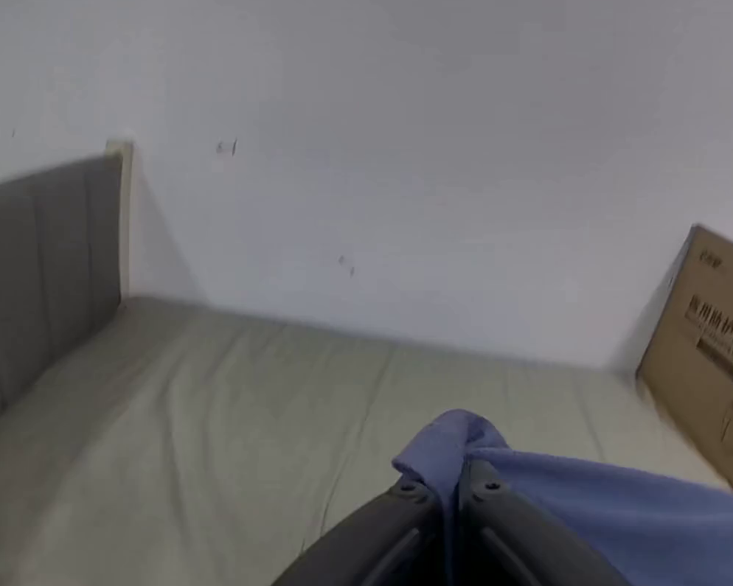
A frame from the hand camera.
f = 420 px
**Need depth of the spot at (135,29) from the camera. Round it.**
81 cm.

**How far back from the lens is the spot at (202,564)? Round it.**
43 cm.

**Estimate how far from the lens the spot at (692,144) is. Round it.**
85 cm.

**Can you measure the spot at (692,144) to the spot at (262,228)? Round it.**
115 cm.

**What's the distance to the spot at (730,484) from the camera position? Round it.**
63 cm.

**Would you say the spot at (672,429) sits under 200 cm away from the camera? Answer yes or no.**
Yes.

